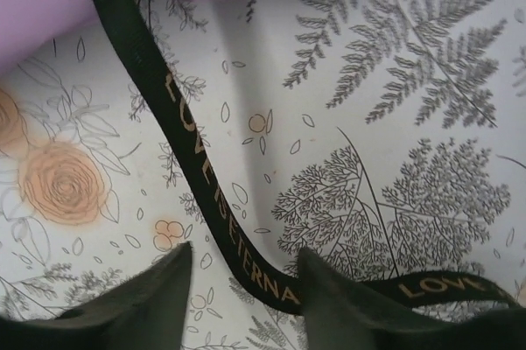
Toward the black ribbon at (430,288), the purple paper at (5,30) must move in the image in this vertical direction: down.
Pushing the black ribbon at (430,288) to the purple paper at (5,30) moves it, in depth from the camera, closer
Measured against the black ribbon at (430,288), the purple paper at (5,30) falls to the left in the image.
